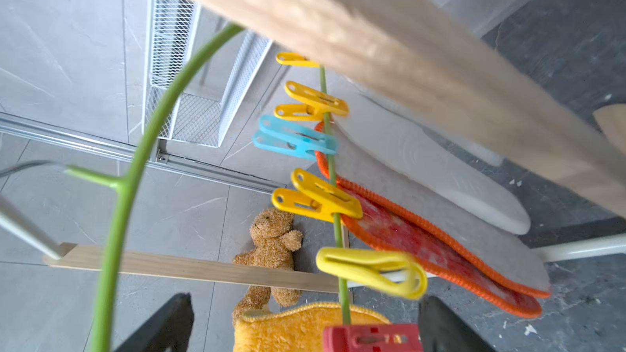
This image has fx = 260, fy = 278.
Input: Is the direct distance between the red clip @ 350,341 and the gripper's fingertips over 12 cm? True or false?
Output: False
Input: As seen in the frame, on which horizontal side of the fingertips is the yellow clip @ 360,266?
Output: Right
